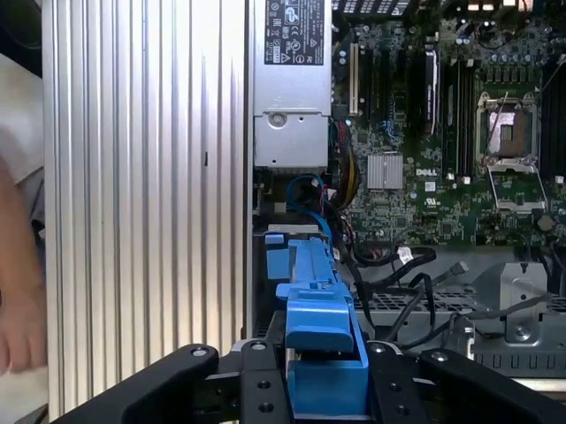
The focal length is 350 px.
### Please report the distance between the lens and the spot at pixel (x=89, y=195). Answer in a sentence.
In this image, the depth of the spot at pixel (x=89, y=195) is roughly 47.0 centimeters.

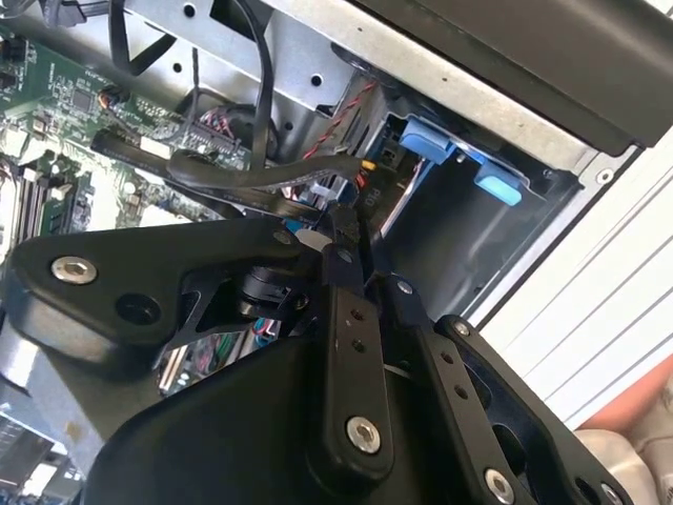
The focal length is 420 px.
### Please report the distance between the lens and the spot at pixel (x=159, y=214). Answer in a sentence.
In this image, the depth of the spot at pixel (x=159, y=214) is roughly 30.8 centimeters.

